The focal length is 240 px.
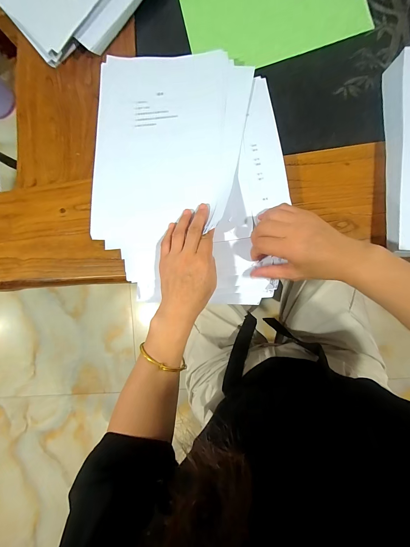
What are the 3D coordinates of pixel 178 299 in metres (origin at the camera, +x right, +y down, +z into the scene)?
(-0.035, 0.034, 0.312)

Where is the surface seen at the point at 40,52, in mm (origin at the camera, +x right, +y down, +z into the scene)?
(-317, -427, 458)

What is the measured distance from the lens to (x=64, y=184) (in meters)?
0.453

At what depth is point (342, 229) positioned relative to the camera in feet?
1.201

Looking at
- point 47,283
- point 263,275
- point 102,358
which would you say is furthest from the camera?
point 102,358

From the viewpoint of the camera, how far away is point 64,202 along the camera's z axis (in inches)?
17.55

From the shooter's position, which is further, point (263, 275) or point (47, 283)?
point (47, 283)

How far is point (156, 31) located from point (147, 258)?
0.442m

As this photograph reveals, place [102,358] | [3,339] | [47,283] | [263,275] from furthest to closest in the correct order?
1. [3,339]
2. [102,358]
3. [47,283]
4. [263,275]

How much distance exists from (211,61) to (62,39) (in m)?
0.291

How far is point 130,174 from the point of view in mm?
396

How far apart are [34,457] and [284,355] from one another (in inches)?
59.57

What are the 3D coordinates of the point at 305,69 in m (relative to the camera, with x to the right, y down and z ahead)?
(0.167, -0.342, 0.398)

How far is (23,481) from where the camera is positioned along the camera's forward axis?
1236 mm

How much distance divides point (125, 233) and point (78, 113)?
272 millimetres

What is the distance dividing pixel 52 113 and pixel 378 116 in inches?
23.06

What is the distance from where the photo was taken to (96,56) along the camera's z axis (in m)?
0.454

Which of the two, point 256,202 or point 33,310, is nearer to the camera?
point 256,202

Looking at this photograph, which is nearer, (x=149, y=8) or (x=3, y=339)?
(x=149, y=8)

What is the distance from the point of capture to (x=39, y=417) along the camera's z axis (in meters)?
1.187

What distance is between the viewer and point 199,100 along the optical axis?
387mm

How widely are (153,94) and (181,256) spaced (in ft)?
0.955

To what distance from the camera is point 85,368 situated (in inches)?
47.32
